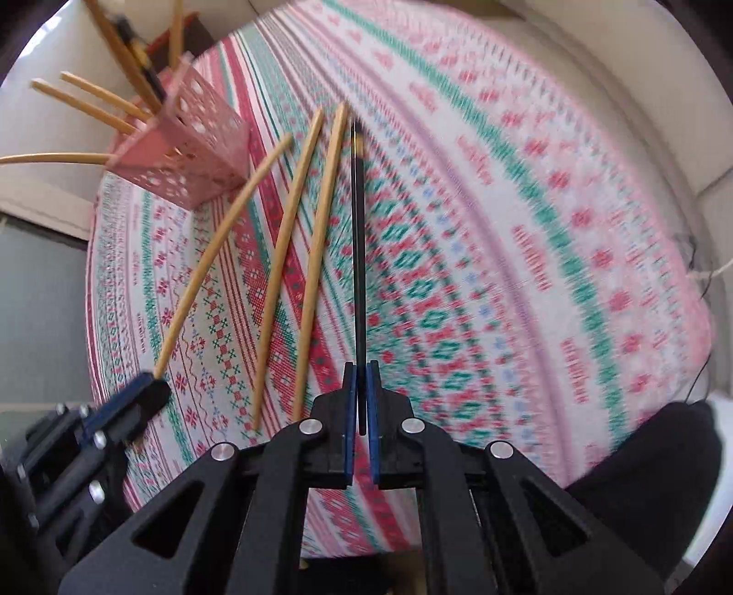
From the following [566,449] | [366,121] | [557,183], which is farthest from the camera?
[366,121]

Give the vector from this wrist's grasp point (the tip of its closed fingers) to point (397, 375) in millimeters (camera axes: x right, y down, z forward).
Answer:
(17, 1, 16)

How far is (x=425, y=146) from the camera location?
0.521ft

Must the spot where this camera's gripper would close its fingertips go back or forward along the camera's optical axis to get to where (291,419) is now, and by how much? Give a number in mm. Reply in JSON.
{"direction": "forward", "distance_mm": 25}

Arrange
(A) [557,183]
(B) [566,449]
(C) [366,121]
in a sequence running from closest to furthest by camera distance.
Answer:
(B) [566,449], (A) [557,183], (C) [366,121]

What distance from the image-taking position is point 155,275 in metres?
0.20

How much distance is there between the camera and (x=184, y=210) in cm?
20.4

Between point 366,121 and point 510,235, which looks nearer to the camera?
point 510,235

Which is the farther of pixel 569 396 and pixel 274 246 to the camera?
pixel 274 246

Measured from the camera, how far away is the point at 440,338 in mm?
142

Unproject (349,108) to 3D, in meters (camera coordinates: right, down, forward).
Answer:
(-0.010, -0.148, 0.178)

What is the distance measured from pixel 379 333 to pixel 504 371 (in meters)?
0.07

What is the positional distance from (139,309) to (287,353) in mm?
171

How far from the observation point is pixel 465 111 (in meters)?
0.16

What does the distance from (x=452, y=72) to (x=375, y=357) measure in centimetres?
22.7

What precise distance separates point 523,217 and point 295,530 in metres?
0.17

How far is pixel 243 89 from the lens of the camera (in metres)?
0.22

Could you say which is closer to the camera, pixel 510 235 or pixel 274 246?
pixel 510 235

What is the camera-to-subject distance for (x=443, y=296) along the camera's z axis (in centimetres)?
14.5

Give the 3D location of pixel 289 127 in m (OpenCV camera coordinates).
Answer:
(-0.057, -0.139, 0.188)

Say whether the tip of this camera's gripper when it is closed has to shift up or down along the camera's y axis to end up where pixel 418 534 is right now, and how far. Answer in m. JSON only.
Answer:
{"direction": "down", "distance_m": 0.105}

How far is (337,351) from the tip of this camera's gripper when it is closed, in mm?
30

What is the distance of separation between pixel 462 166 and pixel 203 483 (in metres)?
0.19

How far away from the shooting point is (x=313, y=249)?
0.529 ft

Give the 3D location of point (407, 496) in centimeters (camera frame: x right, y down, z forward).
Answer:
(2.6, 11.0, 13.2)

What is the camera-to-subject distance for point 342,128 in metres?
0.17

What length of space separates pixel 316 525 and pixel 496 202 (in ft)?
0.76
